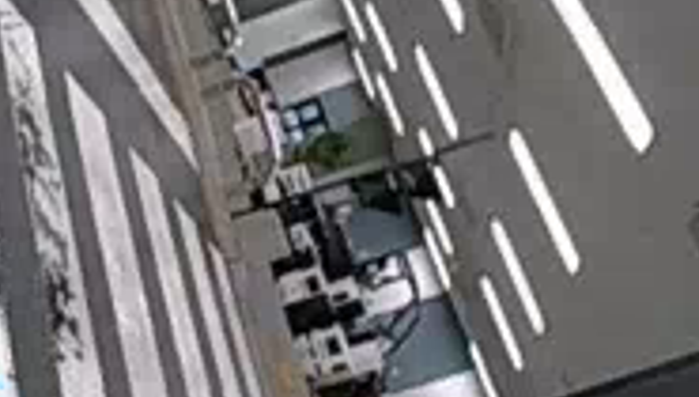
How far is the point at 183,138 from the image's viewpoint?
689.2 cm

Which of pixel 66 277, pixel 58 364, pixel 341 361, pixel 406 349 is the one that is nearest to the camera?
pixel 58 364

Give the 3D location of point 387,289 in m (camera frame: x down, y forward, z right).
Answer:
(1.175, 10.970, 0.439)

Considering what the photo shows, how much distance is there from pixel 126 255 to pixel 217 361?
149.1 cm

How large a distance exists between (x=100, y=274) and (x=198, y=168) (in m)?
3.808

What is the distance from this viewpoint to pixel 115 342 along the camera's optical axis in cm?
327.4

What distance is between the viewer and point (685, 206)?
15.076 feet

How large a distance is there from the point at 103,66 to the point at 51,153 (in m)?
1.675

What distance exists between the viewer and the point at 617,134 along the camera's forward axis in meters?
5.160

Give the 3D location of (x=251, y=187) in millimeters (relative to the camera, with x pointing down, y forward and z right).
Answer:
(-109, 7780, -952)

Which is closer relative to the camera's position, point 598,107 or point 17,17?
point 17,17

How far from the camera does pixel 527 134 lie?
6.834 meters

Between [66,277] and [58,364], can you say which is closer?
[58,364]

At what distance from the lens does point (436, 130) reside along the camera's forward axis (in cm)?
848.9

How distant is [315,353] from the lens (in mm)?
9539

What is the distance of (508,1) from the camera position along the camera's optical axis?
240.21 inches

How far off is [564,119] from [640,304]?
4.313ft

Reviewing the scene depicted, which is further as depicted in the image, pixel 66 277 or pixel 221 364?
pixel 221 364

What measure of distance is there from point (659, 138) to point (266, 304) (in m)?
4.169

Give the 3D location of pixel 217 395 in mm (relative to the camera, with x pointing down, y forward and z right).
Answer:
(1150, 4774, -782)

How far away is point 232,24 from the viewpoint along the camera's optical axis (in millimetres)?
8379

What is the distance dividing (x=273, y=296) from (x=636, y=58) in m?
4.635

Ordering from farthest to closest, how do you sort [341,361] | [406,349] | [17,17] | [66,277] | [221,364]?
1. [406,349]
2. [341,361]
3. [221,364]
4. [17,17]
5. [66,277]
